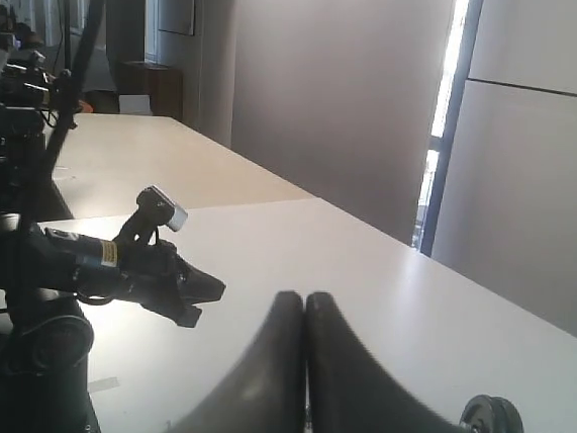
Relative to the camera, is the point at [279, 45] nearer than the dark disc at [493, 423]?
no
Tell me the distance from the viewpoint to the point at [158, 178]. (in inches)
60.0 inches or so.
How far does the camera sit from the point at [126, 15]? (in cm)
Estimated at 393.8 centimeters.
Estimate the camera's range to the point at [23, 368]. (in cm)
About 48.2 centimeters from the camera.
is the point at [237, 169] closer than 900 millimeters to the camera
no
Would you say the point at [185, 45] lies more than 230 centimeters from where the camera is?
yes
